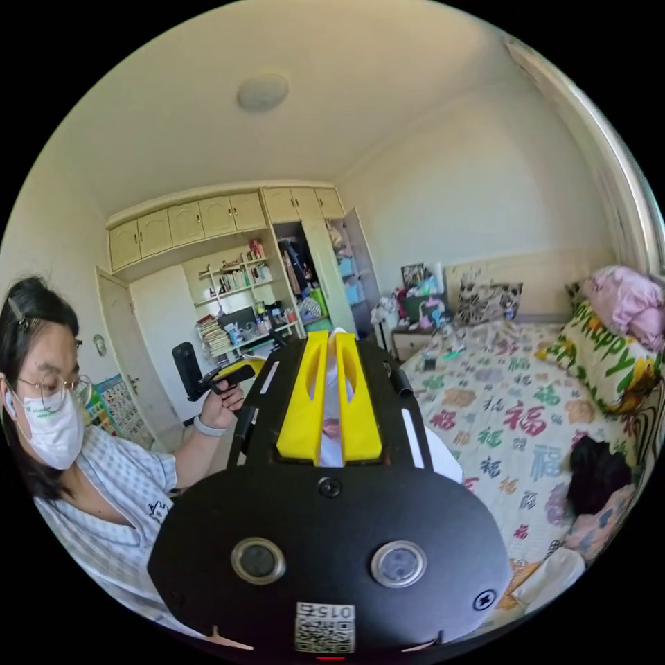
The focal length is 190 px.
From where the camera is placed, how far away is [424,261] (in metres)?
2.462

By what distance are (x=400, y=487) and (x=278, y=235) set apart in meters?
3.409

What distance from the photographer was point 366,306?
11.850ft

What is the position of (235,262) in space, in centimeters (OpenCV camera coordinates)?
(-149.4, -118.7, 273.9)

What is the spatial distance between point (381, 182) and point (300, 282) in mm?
2063

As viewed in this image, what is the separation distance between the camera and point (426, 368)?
1504 millimetres

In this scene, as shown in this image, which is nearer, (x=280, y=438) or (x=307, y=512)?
(x=307, y=512)

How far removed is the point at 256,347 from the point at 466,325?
275.5 cm

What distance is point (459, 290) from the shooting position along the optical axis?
2016mm

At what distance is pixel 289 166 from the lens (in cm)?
218.8

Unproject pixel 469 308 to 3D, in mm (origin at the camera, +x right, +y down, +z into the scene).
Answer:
(1556, -329, 1838)

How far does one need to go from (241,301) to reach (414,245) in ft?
9.165

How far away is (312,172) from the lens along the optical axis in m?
2.521

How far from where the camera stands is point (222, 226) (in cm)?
222.3

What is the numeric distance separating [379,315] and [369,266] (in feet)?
3.513

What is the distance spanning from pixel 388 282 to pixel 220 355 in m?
2.870

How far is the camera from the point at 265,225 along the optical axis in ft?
8.382

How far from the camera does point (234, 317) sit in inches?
110.04

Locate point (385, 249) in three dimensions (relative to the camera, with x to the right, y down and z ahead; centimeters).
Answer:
(89.7, -143.0, 287.5)

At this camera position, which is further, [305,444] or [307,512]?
[305,444]

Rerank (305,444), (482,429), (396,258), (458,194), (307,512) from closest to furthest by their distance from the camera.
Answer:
(307,512) → (305,444) → (482,429) → (458,194) → (396,258)

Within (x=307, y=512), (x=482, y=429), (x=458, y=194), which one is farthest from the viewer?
(x=458, y=194)

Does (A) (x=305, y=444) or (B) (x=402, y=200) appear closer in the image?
(A) (x=305, y=444)
